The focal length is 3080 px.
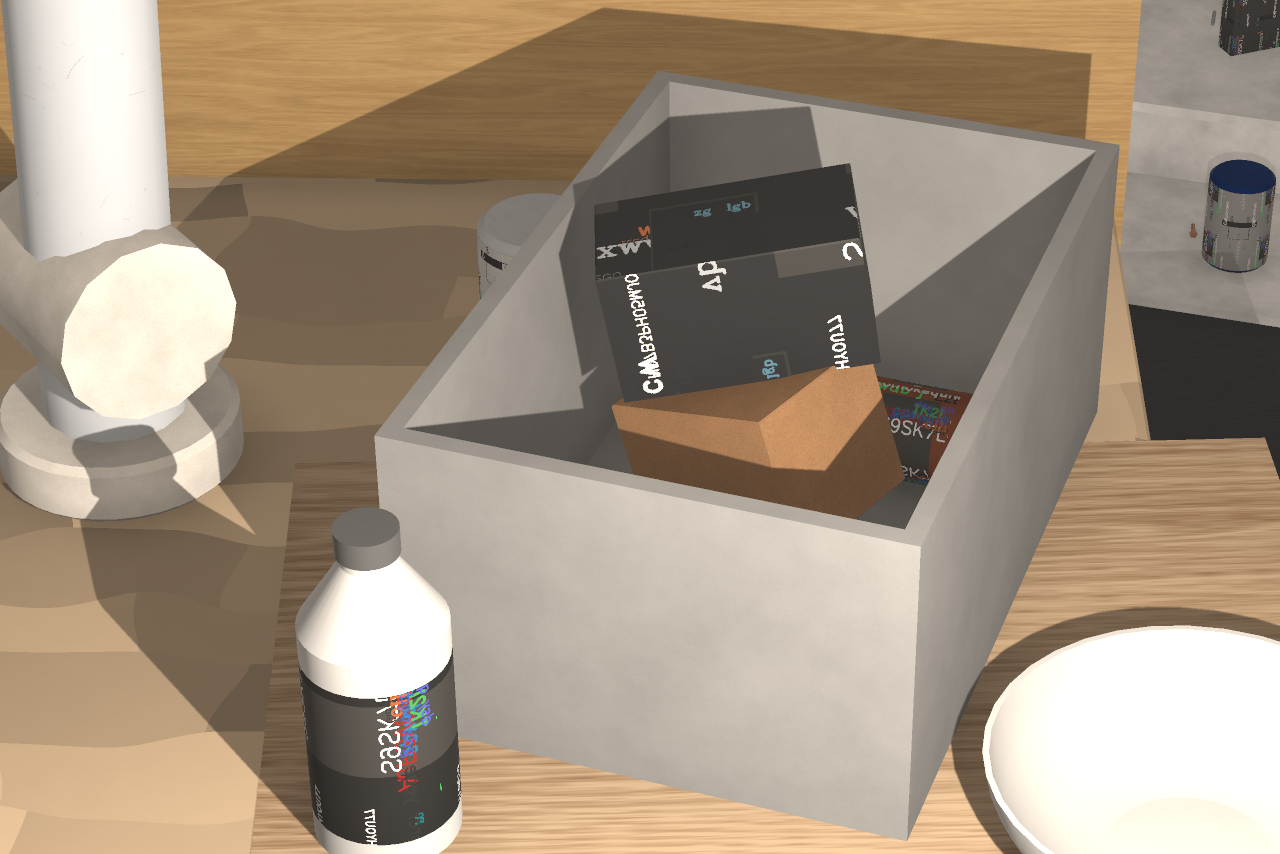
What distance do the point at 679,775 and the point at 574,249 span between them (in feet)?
0.974

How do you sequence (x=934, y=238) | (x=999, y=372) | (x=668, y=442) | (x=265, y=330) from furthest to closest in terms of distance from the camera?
(x=265, y=330) → (x=934, y=238) → (x=668, y=442) → (x=999, y=372)

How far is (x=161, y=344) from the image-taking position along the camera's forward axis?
161.6cm

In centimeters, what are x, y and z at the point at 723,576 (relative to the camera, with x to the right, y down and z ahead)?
(3.8, 6.7, 138.7)

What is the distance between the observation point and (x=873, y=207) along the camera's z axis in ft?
5.563

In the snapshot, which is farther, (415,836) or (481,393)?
(481,393)

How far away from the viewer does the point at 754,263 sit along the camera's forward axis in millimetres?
1503

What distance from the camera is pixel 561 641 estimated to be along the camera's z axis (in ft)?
4.734

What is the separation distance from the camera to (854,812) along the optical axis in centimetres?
143.6

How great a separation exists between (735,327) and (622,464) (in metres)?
0.182

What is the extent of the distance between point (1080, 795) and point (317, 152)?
2.419ft

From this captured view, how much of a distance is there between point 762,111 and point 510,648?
38.3 cm

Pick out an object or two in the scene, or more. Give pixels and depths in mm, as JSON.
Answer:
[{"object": "bottle", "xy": [379, 698], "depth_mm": 1366}]

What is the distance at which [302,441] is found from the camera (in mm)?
1715

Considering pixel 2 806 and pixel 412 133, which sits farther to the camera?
pixel 412 133

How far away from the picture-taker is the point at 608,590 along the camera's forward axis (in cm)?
141.6

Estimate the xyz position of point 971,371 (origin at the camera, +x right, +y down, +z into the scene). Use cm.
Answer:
(18.6, -3.1, 173.1)

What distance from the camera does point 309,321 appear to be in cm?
181.8
